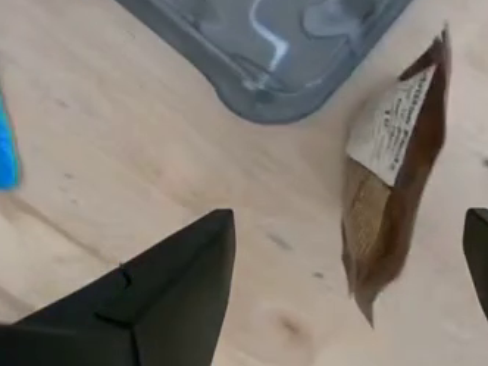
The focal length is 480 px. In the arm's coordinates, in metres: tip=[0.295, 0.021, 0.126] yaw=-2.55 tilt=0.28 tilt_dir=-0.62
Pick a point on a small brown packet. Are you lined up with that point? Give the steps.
Small brown packet: at (391, 178)
Going straight down, the gripper lands at: (349, 183)
Offset right in the picture ≈ 0.013 m
Offset up in the picture ≈ 0.006 m
Picture right, in the arm's axes = (cos(yaw), sin(yaw)) = (cos(-2.55), sin(-2.55)) = (-0.830, -0.558)
Picture up, in the arm's axes = (-sin(yaw), cos(yaw)) = (0.558, -0.830)
Move = offset right × picture right + offset up × picture up = 0.013 × (-0.830, -0.558) + 0.006 × (0.558, -0.830) = (-0.007, -0.012) m
Goal = tip + move = (0.295, 0.021) + (-0.007, -0.012) = (0.288, 0.009) m
Length of the move = √((-0.007)² + (-0.012)²) = 0.014 m
Lined up (within 0.02 m)? 0.014 < 0.02, so yes
